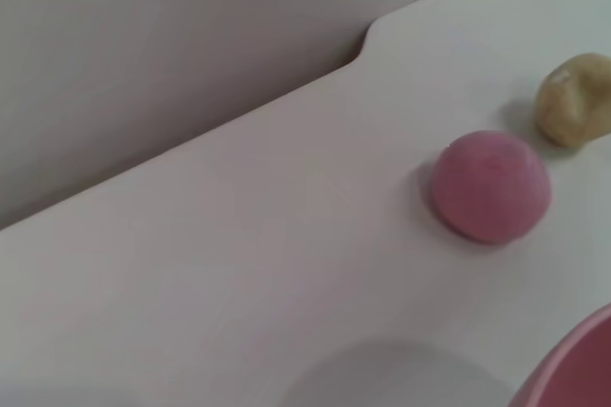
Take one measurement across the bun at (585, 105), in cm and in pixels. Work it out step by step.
Real size ≈ 5.2 cm
Edges: (564, 63), (600, 136)
Size in the image = √((600 - 564)² + (136 - 63)²) = 81 px
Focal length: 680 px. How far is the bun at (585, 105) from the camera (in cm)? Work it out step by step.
Depth = focal length · real size / size in the image = 680 · 5.2 / 81 = 43.7 cm
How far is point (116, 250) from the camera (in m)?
0.329
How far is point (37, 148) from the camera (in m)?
0.336
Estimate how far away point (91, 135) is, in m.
0.358
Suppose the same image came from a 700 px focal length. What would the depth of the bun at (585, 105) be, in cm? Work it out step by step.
Depth = focal length · real size / size in the image = 700 · 5.2 / 81 = 44.9 cm
